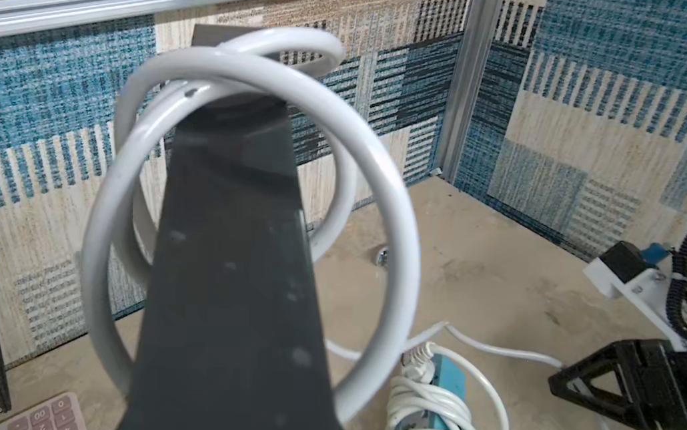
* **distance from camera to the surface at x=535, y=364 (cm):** 60.8
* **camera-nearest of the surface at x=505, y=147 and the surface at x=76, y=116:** surface at x=76, y=116
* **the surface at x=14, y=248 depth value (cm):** 39.5
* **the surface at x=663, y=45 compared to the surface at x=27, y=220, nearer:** surface at x=27, y=220
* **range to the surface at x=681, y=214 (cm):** 72.5
